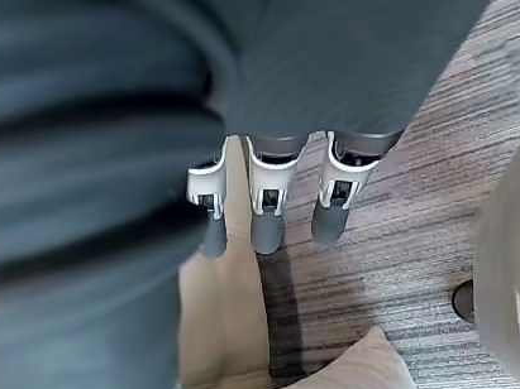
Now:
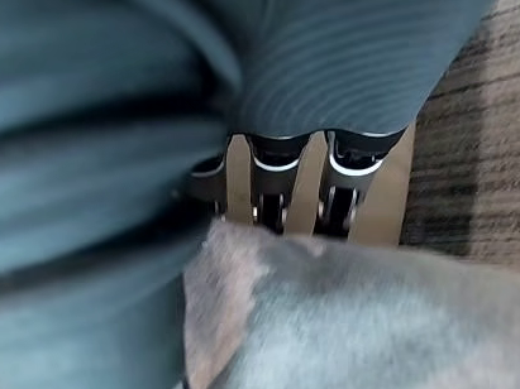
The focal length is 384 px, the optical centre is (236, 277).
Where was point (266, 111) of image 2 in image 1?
on the gripper
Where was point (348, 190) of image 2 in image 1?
on the gripper
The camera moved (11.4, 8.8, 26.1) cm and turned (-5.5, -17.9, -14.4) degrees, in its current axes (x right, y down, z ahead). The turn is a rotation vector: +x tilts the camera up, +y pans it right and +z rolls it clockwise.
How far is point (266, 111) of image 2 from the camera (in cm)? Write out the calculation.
Match in image 1: it moves with the camera, so can't triangulate
Estimated depth ≈ 8.5 cm
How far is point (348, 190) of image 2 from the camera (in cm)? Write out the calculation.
Match in image 1: it moves with the camera, so can't triangulate
Estimated depth ≈ 14.5 cm
